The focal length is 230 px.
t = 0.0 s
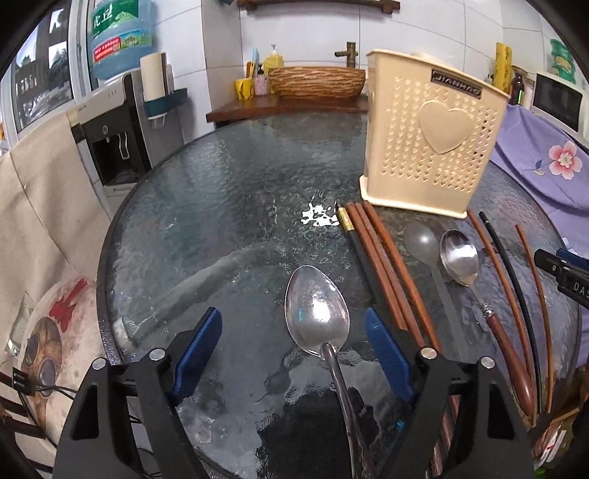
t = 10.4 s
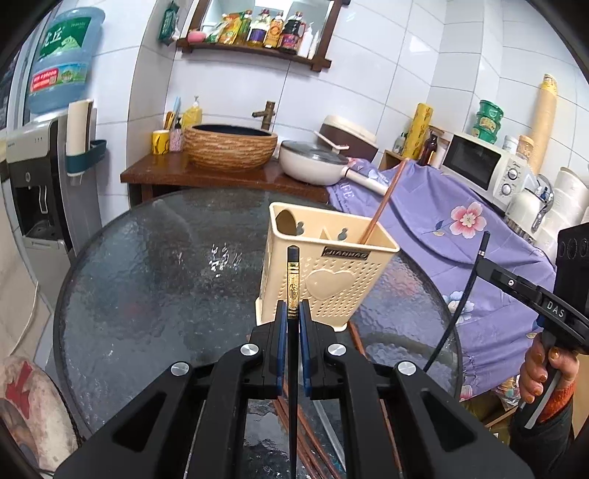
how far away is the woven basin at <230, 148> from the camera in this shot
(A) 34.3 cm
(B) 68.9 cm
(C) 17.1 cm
(B) 68.9 cm
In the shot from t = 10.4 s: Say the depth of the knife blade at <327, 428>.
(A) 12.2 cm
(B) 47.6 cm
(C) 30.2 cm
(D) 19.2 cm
(D) 19.2 cm
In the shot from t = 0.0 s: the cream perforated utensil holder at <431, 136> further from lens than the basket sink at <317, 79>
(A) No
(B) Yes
(A) No
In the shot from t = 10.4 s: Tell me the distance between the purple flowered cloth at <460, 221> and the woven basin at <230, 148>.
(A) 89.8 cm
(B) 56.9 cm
(A) 89.8 cm
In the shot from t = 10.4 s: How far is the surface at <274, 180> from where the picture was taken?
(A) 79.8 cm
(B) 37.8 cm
(A) 79.8 cm
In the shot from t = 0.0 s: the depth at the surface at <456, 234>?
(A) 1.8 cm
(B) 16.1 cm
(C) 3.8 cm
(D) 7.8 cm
(B) 16.1 cm
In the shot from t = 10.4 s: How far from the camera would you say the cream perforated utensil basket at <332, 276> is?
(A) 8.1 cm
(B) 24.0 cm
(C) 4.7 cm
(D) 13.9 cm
(B) 24.0 cm
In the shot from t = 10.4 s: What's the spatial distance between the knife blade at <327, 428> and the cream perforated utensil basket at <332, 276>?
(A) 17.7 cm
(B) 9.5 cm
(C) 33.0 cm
(A) 17.7 cm
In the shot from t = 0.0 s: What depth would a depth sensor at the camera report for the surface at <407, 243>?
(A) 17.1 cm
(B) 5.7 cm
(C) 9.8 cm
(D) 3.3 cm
(A) 17.1 cm
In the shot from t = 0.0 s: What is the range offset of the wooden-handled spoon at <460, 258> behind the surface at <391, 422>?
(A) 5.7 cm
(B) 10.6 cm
(A) 5.7 cm
